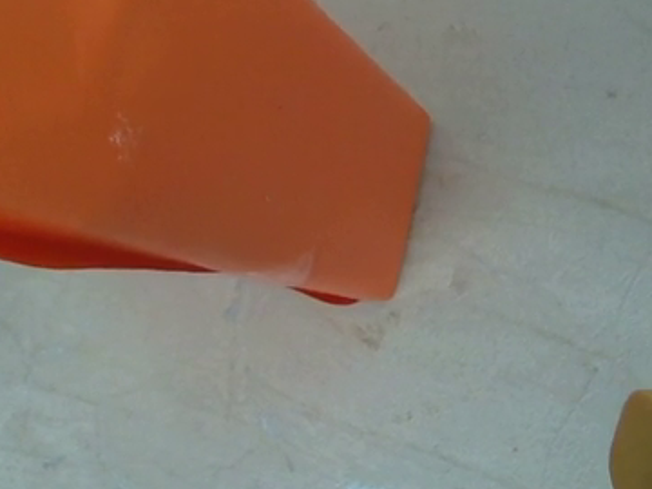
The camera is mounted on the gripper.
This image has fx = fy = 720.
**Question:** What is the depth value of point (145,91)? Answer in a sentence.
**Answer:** Seen from the camera, point (145,91) lies at a depth of 12.4cm.

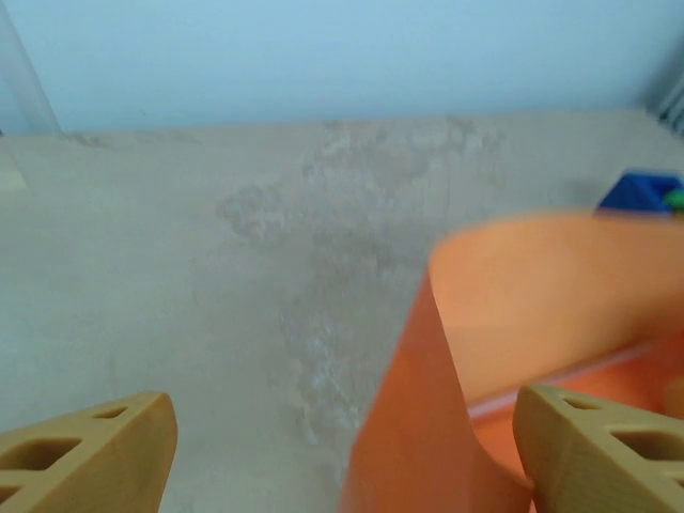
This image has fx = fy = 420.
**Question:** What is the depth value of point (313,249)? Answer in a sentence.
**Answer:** Seen from the camera, point (313,249) lies at a depth of 38.5cm.

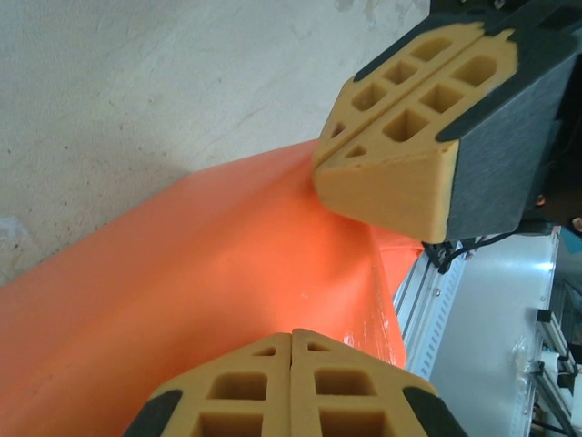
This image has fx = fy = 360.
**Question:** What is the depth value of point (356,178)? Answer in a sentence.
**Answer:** Seen from the camera, point (356,178) lies at a depth of 9.9cm.

